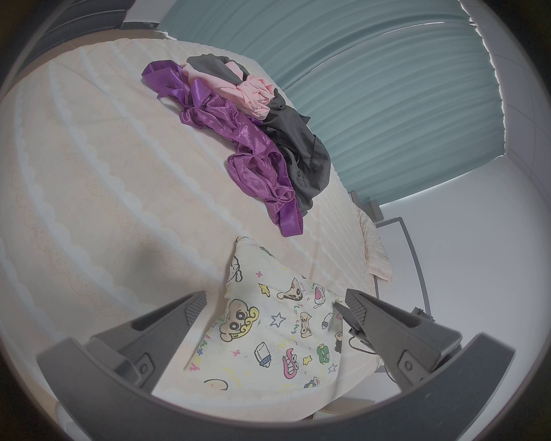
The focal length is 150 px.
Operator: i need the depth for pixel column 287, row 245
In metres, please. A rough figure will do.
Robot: It's roughly 0.31 m from the lens.
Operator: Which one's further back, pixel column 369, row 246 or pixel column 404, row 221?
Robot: Pixel column 404, row 221 is the farther one.
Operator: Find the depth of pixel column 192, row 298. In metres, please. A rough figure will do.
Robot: Estimated at 0.08 m.
